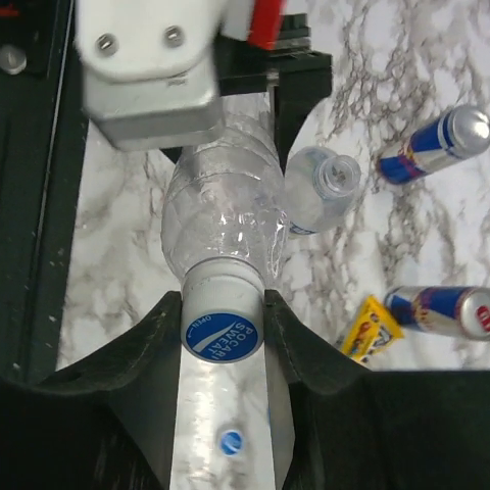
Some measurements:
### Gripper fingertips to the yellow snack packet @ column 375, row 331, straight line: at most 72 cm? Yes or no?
Yes

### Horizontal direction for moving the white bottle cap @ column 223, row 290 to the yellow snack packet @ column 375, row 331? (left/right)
Right

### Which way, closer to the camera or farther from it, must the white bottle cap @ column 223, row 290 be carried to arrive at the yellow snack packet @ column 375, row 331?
Farther

